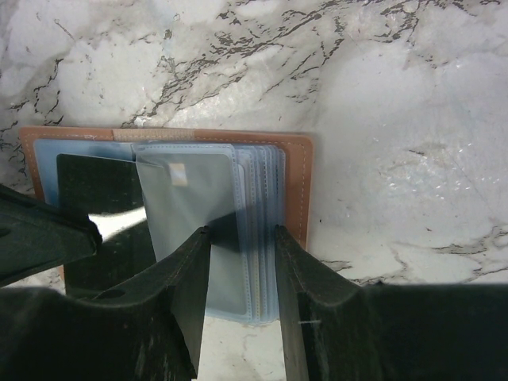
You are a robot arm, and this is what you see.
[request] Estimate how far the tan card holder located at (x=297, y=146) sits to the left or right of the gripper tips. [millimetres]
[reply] About 24 millimetres right, I think.
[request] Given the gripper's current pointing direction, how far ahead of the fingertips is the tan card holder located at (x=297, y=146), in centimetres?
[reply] Roughly 2.6 centimetres.
